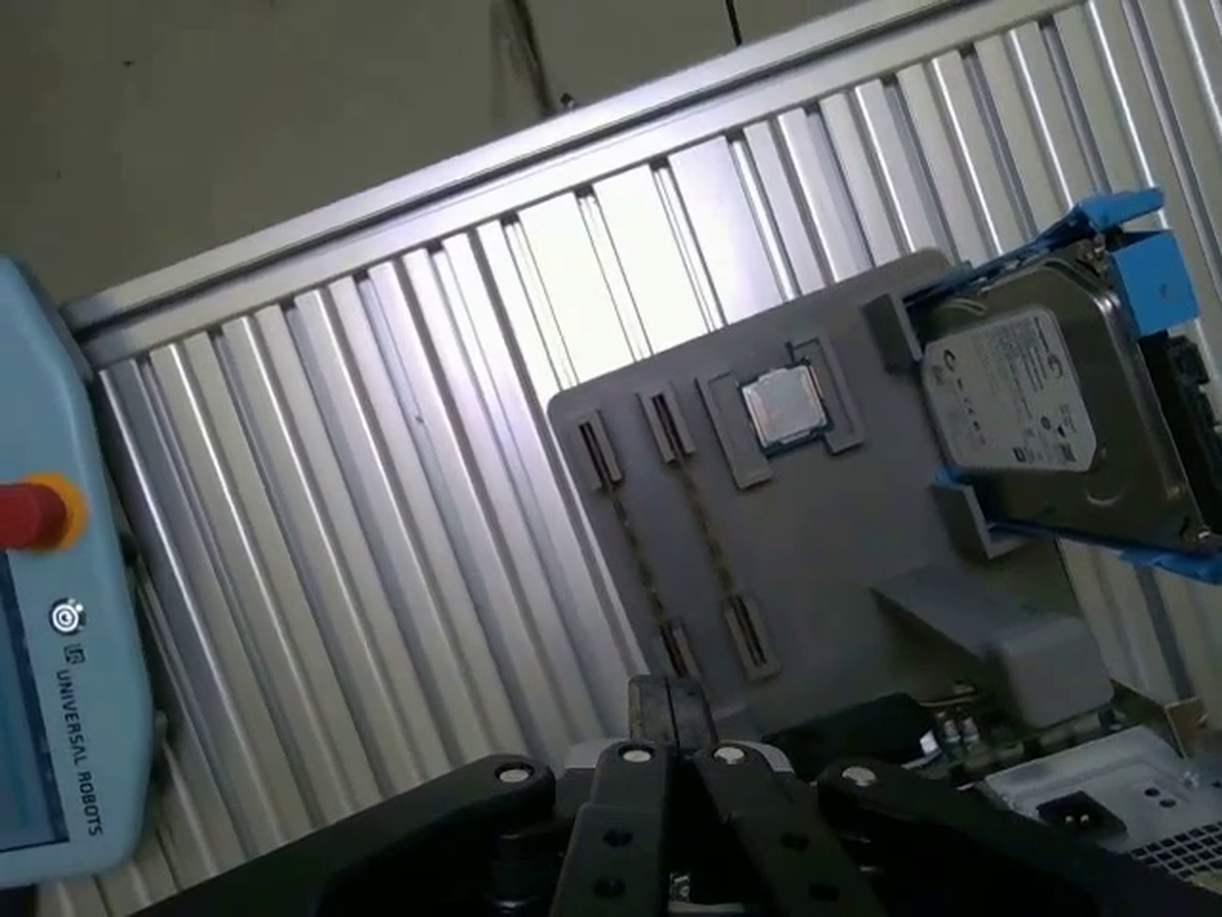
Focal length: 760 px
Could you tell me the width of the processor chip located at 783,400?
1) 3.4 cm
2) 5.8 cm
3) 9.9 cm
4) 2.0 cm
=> 1) 3.4 cm
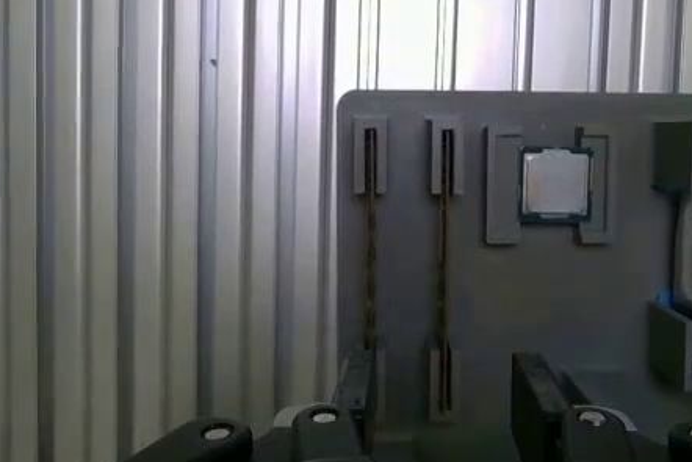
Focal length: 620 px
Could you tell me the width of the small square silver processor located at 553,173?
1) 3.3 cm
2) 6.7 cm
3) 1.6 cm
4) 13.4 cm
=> 1) 3.3 cm
